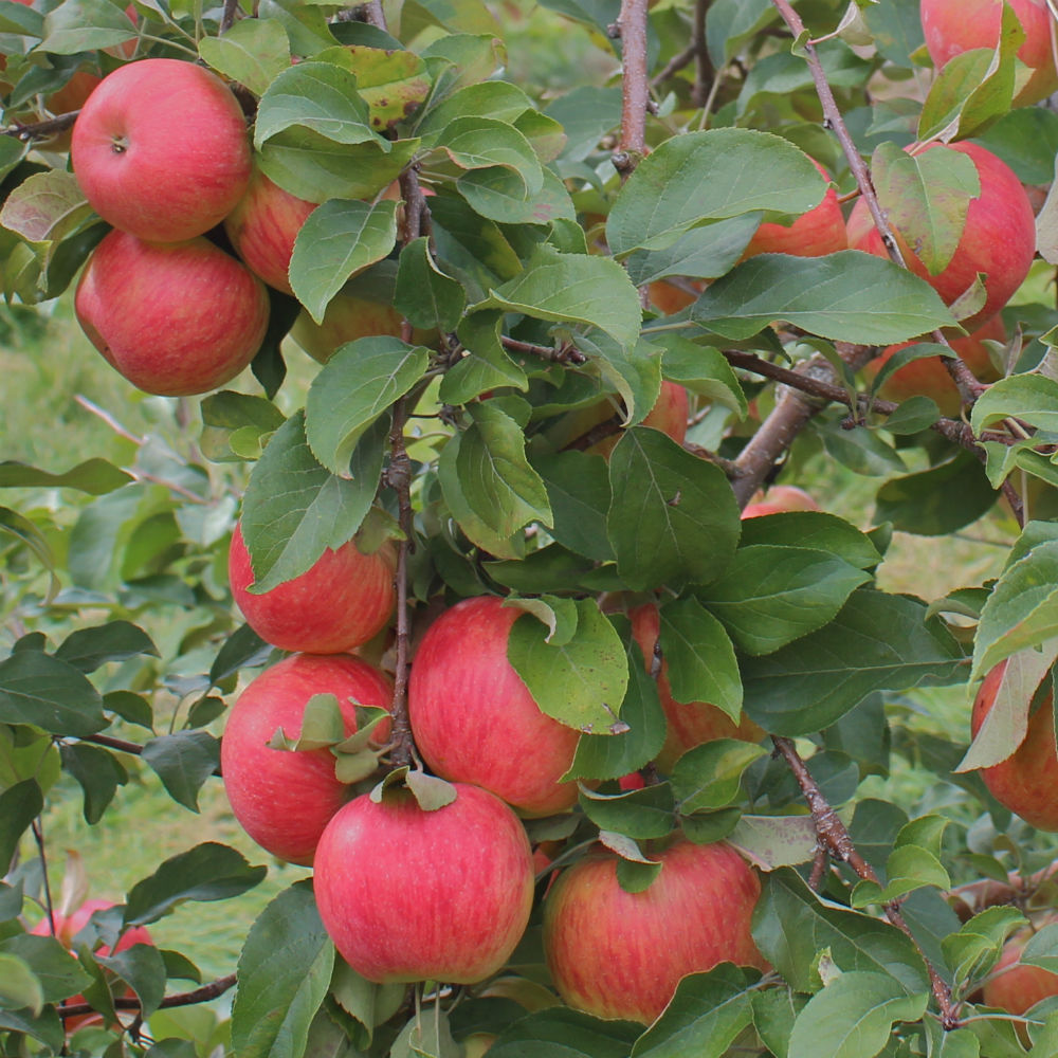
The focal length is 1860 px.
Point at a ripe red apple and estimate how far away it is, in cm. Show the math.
Position in the image: (425, 887)
Opposite edges: (313, 887), (531, 885)
Size in the image = √((531 − 313)² + (887 − 885)²) = 218 px
Actual size ≈ 7.3 cm
Depth = focal length × actual size ÷ size in the image = 1860 × 7.3 ÷ 218 = 62.3 cm
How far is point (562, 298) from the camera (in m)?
0.593
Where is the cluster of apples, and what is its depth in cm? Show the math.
Position in the image: (475, 837)
Opposite edges: (230, 570), (678, 977)
Size in the image = √((678 − 230)² + (977 − 570)²) = 605 px
Actual size ≈ 21.1 cm
Depth = focal length × actual size ÷ size in the image = 1860 × 21.1 ÷ 605 = 64.9 cm
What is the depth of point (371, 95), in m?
0.639
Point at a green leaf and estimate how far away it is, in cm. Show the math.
Position in the image: (822, 298)
Opposite edges: (701, 296), (943, 303)
Size in the image = √((943 − 701)² + (303 − 296)²) = 242 px
Actual size ≈ 8.5 cm
Depth = focal length × actual size ÷ size in the image = 1860 × 8.5 ÷ 242 = 65.3 cm
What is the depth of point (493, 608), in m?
0.671
